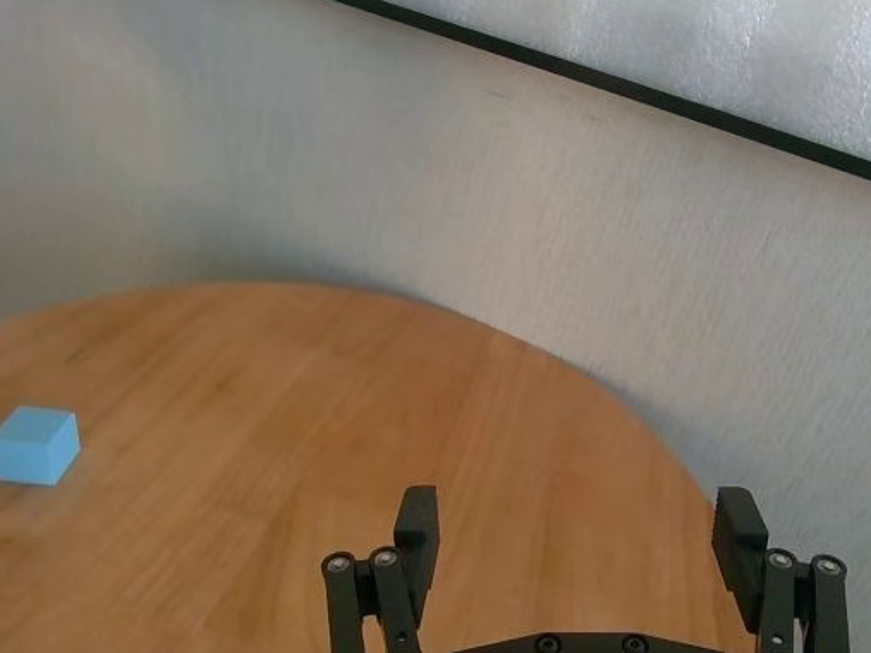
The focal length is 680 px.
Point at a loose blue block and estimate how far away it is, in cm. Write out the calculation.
Pixel: (35, 445)
Opposite edges: (31, 486), (38, 407)
Size in pixels = √((38 − 31)² + (486 − 407)²) = 79 px
Physical size ≈ 4.4 cm
Distance = focal length × physical size ÷ size in pixels = 680 × 4.4 ÷ 79 = 37.9 cm
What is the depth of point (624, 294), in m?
0.562
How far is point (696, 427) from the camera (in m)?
0.587
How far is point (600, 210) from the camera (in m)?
0.540
